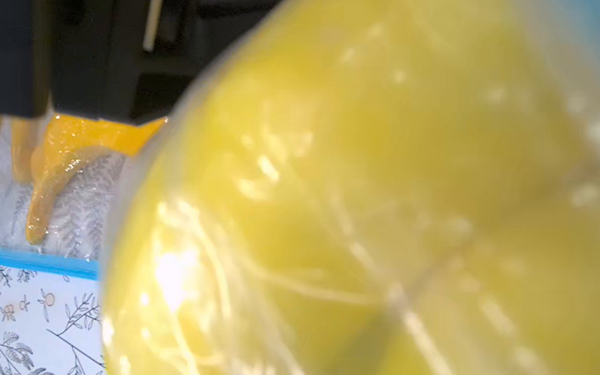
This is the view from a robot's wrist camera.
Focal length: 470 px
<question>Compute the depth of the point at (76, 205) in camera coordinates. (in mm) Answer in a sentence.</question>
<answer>The depth is 294 mm.</answer>
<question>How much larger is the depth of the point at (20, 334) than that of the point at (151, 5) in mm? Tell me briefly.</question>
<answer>Something like 206 mm.</answer>
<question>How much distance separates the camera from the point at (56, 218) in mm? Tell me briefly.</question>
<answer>Roughly 298 mm.</answer>
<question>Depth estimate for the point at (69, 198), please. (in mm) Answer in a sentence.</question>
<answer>I'd say 298 mm.</answer>
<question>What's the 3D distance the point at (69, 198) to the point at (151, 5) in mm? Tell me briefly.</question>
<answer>Best guess: 255 mm.</answer>
